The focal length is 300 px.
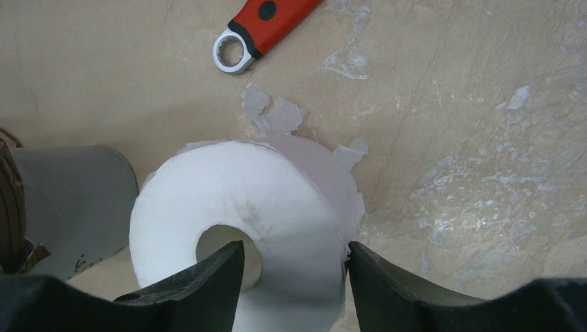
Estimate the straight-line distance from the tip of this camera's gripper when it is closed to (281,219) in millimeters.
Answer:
23

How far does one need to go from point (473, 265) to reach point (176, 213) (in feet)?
0.66

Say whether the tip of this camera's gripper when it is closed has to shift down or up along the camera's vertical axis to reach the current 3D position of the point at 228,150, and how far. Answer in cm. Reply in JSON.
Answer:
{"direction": "up", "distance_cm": 4.5}

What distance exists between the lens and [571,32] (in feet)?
0.59

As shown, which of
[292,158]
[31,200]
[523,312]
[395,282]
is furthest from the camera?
[31,200]

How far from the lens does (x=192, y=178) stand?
13.9cm

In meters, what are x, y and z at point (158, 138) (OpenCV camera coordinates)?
(-0.123, -0.027, 0.262)

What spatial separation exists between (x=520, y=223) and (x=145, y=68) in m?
0.31

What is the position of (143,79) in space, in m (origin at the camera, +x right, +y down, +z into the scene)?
(-0.134, -0.078, 0.257)

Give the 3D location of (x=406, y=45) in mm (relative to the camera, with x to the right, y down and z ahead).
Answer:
(73, -84, 203)

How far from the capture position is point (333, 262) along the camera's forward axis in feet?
0.42

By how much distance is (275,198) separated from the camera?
13.0 centimetres

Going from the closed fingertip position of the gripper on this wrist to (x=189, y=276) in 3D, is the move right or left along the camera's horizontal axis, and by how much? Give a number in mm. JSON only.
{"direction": "left", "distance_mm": 31}

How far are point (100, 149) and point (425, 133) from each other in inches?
10.51

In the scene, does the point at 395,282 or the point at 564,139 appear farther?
the point at 564,139

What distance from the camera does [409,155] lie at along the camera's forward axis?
0.695 ft

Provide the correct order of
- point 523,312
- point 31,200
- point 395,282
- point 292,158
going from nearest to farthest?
point 523,312, point 395,282, point 292,158, point 31,200

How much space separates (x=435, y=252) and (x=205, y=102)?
211 millimetres

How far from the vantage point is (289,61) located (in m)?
0.22

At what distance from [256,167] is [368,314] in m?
0.07

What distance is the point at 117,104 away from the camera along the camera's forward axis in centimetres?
26.8

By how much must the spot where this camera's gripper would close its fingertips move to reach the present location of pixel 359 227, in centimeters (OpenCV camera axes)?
(4.8, 0.8, 8.2)

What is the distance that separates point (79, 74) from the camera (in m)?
0.27

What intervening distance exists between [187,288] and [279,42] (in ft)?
0.63

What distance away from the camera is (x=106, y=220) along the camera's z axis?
0.783 feet

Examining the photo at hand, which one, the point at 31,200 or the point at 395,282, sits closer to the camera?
the point at 395,282

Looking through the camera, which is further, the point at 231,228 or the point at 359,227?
the point at 359,227
